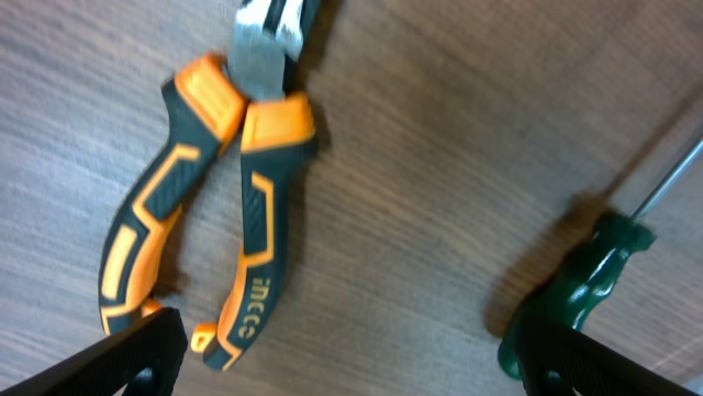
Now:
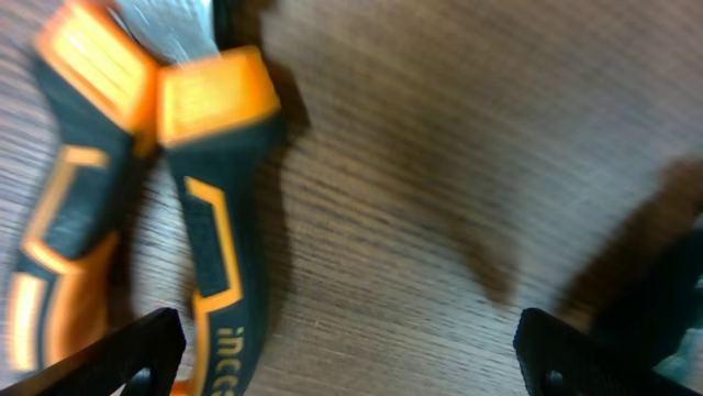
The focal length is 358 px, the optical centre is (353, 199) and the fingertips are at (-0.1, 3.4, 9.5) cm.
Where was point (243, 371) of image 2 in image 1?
[264, 313]
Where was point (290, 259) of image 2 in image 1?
[304, 238]
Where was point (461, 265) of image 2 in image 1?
[427, 254]
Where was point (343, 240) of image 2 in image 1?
[343, 227]
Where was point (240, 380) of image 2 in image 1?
[260, 320]
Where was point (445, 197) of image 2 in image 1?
[419, 203]
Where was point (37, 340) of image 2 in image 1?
[123, 277]
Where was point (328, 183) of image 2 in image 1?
[338, 185]
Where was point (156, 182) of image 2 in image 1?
[215, 173]
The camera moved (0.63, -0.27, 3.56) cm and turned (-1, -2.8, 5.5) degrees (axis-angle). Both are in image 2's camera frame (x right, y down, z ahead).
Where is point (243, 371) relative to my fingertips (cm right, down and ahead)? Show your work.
Match in image 1: (264, 313)
Lens distortion: small
Corrected for the turn = (264, 313) rotated by (1, 2.8, -5.5) degrees = (294, 312)
Shift in y = 312 - 371 = -59 px
Pixels from centre = 312 - 199 = 113 px
Depth = (focal length * move down - pixels from centre * move ahead) / shift = (358 * (-0.27) - 113 * 3.56) / (-59) = (-96.66 - 402.28) / (-59) = -498.94 / (-59) = 8.5 cm
Right of the camera = (x - centre x) * depth / focal length = (243 - 353) * 8.5 / 358 = -2.6 cm
Down from the camera = (y - centre y) * depth / focal length = (371 - 199) * 8.5 / 358 = 4.1 cm
Offset = (right, down, depth) - fingertips = (-2.6, 4.1, 8.5) - (-0.1, 3.4, 9.5) = (-2.5, 0.7, -1.0) cm
Between the fingers? maybe
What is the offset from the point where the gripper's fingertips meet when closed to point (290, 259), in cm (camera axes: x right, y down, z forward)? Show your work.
Match in image 1: (304, 238)
Lens distortion: small
Corrected for the turn = (304, 238) rotated by (1, 2.8, -5.5) degrees = (325, 235)
Shift in x = 325 - 290 = 35 px
Pixels from centre = 325 - 353 = -28 px
Depth = (focal length * move right - pixels from centre * move ahead) / shift = (358 * 0.63 - (-28) * 3.56) / 35 = (225.54 - (-99.68)) / 35 = 325.22 / 35 = 9.3 cm
Right of the camera = (x - centre x) * depth / focal length = (290 - 353) * 9.3 / 358 = -1.6 cm
Down from the camera = (y - centre y) * depth / focal length = (259 - 199) * 9.3 / 358 = 1.6 cm
Offset = (right, down, depth) - fingertips = (-1.6, 1.6, 9.3) - (-0.1, 3.4, 9.5) = (-1.5, -1.8, -0.2) cm
Between the fingers? maybe
